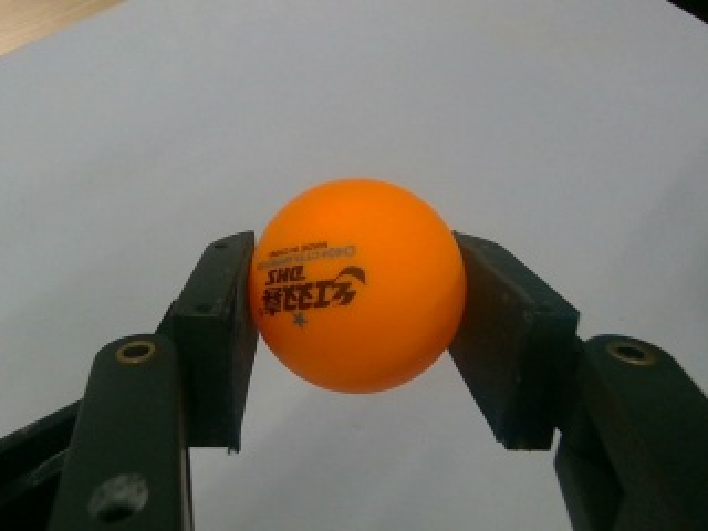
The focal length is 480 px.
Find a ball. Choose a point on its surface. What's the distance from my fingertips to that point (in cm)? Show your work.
Where the fingertips would meet: at (344, 293), depth ≈ 11.2 cm
Ball: at (357, 286), depth ≈ 8.0 cm
Forward = object depth - fingertip depth = 8.0 - 11.2 = -3.2 cm
Right of the fingertips ≈ -0.1 cm
Down from the fingertips ≈ -0.3 cm
Total distance = √(forward² + right² + down²) = √((-3.2)² + (-0.1)² + (-0.3)²) = 3.2 cm
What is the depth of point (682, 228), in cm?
25.1
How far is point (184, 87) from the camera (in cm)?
25.2
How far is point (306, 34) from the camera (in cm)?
28.4
